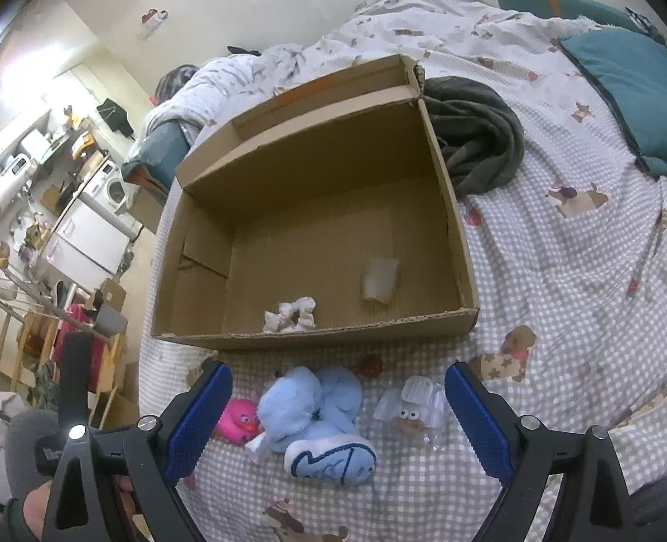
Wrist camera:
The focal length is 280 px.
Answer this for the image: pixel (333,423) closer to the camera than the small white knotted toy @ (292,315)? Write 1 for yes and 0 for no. 1
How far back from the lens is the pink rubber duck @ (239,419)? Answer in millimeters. 203 millimeters
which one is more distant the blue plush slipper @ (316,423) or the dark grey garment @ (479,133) the dark grey garment
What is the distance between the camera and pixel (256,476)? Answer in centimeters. 18.4 centimeters
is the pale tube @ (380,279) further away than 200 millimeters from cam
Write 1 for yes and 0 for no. 1
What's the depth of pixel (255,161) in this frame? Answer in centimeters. 26.3 centimeters
